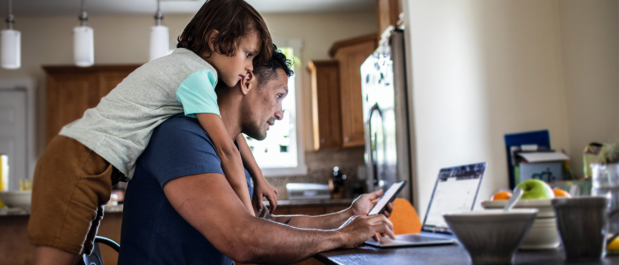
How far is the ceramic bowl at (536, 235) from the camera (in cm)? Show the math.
Edge pixels: (481, 206), (551, 203)
True size ≈ 12.4 cm
Size in pixels = √((551 - 481)² + (206 - 203)²) = 70 px
Focal length ≈ 470 px
Depth = focal length · true size / size in pixels = 470 · 12.4 / 70 = 83.3 cm
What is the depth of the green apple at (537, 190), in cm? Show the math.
Edge pixels: (516, 188), (551, 187)
True size ≈ 7.0 cm
Size in pixels = √((551 - 516)² + (188 - 187)²) = 35 px
Depth = focal length · true size / size in pixels = 470 · 7.0 / 35 = 94.0 cm
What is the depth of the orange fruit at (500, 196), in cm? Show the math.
Edge pixels: (491, 196), (511, 194)
True size ≈ 4.6 cm
Size in pixels = √((511 - 491)² + (196 - 194)²) = 20 px
Depth = focal length · true size / size in pixels = 470 · 4.6 / 20 = 108.1 cm
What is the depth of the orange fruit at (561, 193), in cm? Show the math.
Edge pixels: (554, 193), (570, 194)
True size ≈ 3.4 cm
Size in pixels = √((570 - 554)² + (194 - 193)²) = 16 px
Depth = focal length · true size / size in pixels = 470 · 3.4 / 16 = 99.9 cm
